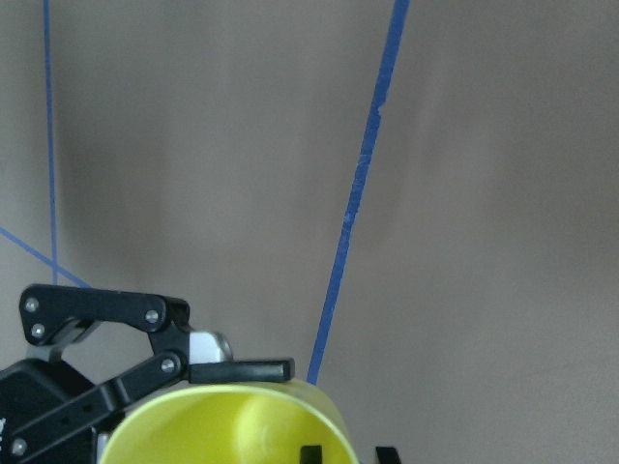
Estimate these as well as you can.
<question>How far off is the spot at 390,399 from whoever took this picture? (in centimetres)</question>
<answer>around 35.4 cm</answer>
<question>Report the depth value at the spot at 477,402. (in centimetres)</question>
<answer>around 31.5 cm</answer>
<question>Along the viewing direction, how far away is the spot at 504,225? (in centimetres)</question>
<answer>around 27.7 cm</answer>
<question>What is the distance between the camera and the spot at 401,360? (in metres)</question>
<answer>around 0.339 m</answer>
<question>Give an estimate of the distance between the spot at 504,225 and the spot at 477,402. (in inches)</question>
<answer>around 5.1 in</answer>
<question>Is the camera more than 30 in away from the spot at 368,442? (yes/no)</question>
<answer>no</answer>
